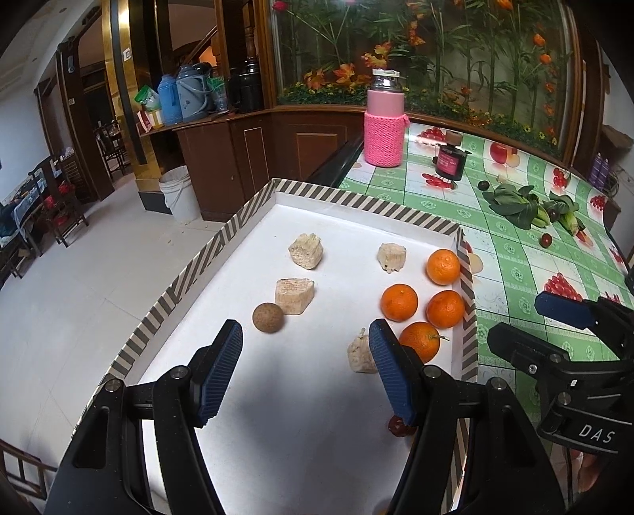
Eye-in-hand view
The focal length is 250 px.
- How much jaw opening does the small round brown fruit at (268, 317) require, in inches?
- 0.9 inches
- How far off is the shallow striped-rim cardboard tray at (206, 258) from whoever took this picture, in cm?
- 19.5 centimetres
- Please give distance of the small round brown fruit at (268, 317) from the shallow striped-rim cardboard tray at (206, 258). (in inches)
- 3.0 inches
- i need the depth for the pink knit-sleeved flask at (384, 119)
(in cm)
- 35.0 centimetres
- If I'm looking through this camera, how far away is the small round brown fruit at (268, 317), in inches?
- 6.7 inches
